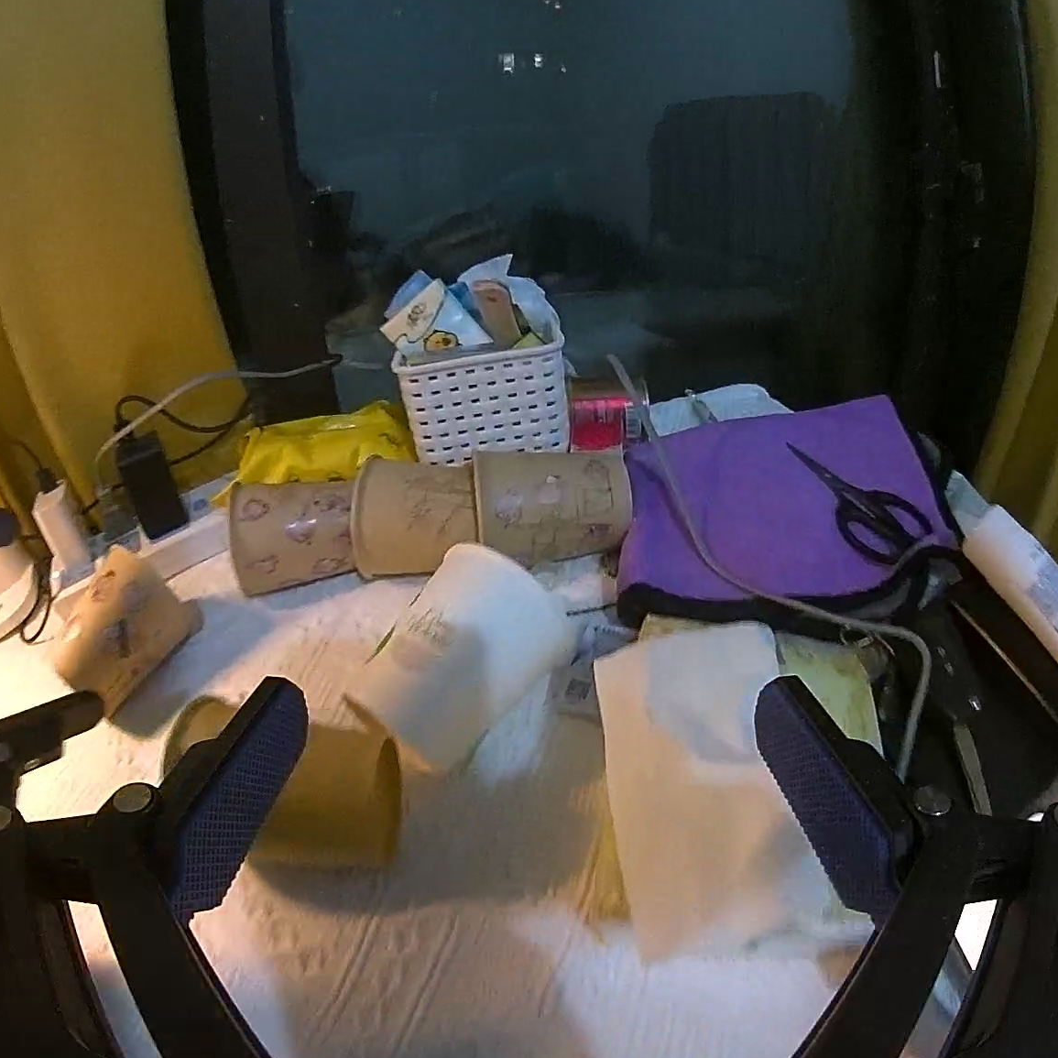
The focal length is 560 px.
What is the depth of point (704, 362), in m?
0.652
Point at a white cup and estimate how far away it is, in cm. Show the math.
Location: (468, 651)
Edge pixels: (406, 610), (515, 703)
Size in pixels = √((515 − 406)² + (703 − 610)²) = 143 px
True size ≈ 5.7 cm
Depth = focal length × true size / size in pixels = 560 × 5.7 / 143 = 22.3 cm
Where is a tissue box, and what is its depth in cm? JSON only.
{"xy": [711, 770], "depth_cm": 14.8}
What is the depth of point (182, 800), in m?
0.065
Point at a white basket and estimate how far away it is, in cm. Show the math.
Location: (483, 396)
Edge pixels: (407, 412), (565, 389)
Size in pixels = √((565 − 407)² + (412 − 389)²) = 160 px
True size ≈ 9.4 cm
Depth = focal length × true size / size in pixels = 560 × 9.4 / 160 = 32.9 cm
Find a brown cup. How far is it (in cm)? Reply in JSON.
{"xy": [319, 780], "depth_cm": 16.6}
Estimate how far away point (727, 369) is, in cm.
67.4
